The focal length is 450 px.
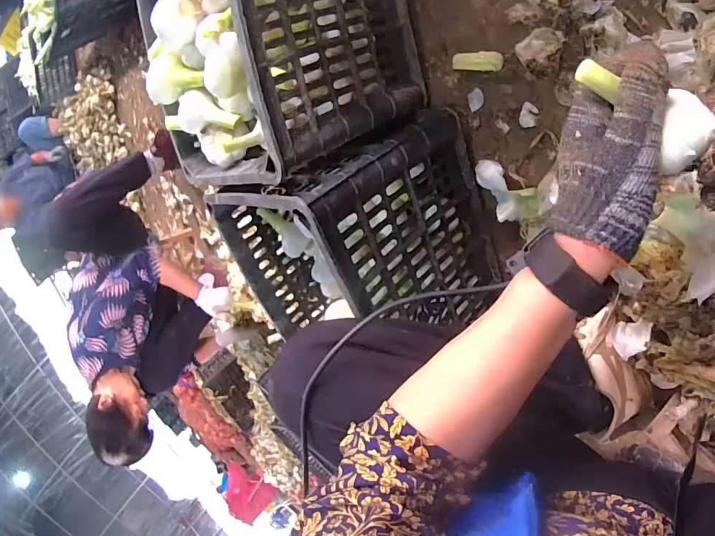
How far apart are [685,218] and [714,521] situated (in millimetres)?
239

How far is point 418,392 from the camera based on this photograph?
0.266 m

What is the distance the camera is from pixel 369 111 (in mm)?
463

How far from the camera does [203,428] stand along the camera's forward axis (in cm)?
265.8

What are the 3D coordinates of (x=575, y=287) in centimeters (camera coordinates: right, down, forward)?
(12.0, 1.1, 22.6)

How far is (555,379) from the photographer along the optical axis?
426 millimetres

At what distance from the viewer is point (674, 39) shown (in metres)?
0.256

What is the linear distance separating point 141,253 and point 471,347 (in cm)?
117.3

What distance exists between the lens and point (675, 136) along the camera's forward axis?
0.190 meters

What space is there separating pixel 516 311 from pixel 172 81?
468 mm

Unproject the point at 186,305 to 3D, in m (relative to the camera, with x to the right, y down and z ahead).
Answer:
(-0.563, 0.112, 1.362)

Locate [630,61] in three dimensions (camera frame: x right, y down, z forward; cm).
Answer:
(13.7, -11.5, 18.8)

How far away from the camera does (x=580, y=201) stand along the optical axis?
0.213 metres

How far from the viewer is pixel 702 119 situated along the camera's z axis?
18.2 cm

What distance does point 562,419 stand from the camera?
410 mm
